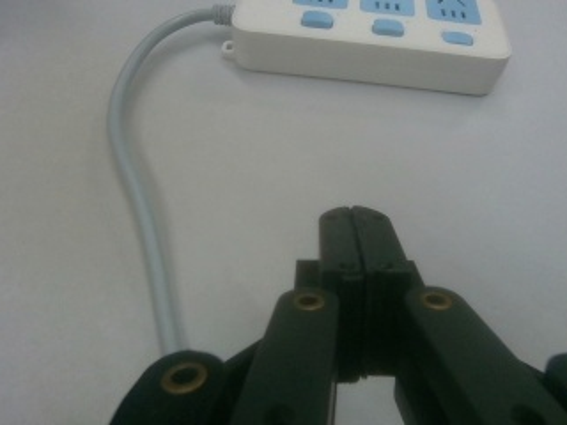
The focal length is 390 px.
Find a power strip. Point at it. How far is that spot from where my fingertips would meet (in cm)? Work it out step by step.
Where the fingertips would meet: pixel (347, 234), depth: about 11.2 cm
Power strip: pixel (431, 45), depth: about 22.3 cm
Ahead = object depth - fingertip depth = 22.3 - 11.2 = 11.1 cm
Right of the fingertips: about 5.8 cm
Down from the fingertips: about -10.4 cm
Total distance = sqrt(ahead^2 + right^2 + down^2) = sqrt(11.1^2 + 5.8^2 + (-10.4)^2) = 16.3 cm
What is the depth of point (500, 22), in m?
0.24
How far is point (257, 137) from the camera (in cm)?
21.4
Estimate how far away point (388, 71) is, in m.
0.23
